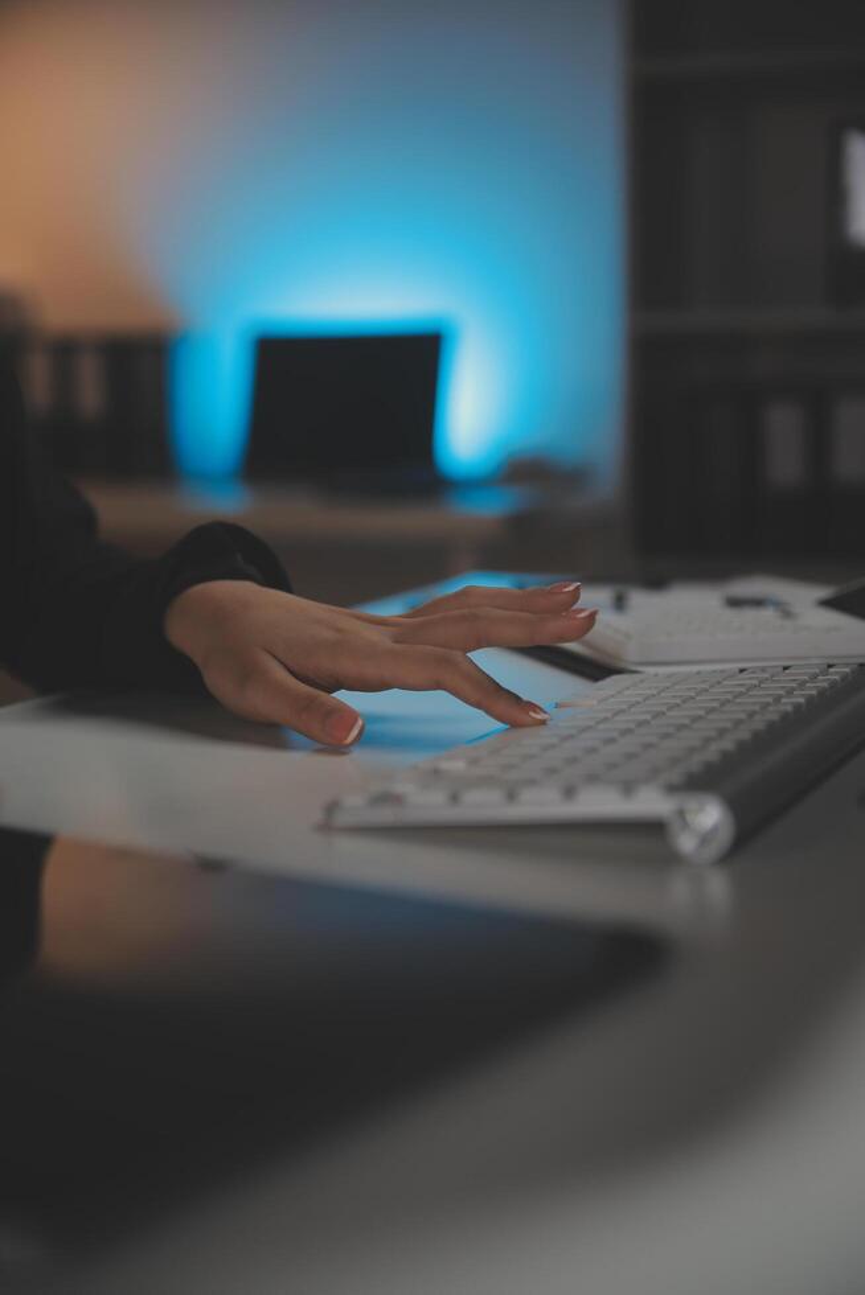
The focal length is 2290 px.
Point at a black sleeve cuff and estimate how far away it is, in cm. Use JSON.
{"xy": [171, 582], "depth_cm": 137.0}
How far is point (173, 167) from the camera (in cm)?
426.5
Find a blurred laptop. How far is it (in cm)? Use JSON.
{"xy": [345, 412], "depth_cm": 392.4}
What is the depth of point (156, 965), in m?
0.884
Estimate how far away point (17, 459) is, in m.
1.727
